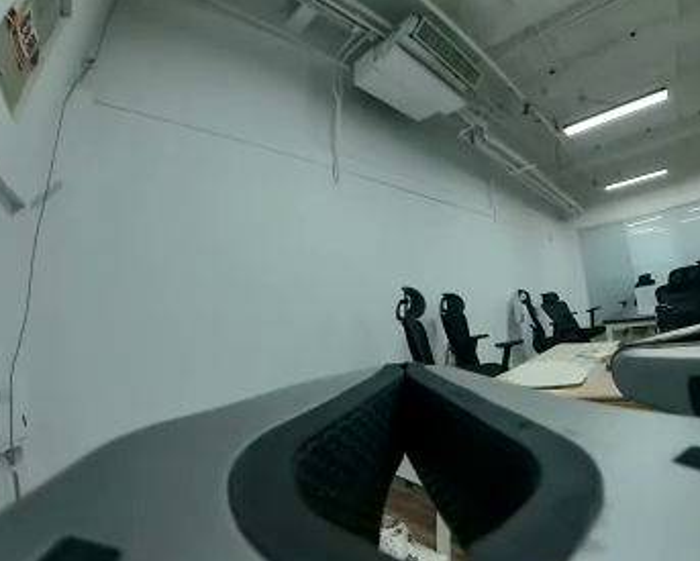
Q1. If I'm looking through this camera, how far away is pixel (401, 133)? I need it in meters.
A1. 2.652 meters

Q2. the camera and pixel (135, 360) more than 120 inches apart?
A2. nope

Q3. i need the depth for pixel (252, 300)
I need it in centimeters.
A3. 176.1 centimeters

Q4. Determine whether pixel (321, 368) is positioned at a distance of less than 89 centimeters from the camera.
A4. nope

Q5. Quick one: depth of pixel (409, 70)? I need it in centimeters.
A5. 195.2 centimeters

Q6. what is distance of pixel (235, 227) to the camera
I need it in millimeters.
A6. 1728 millimeters

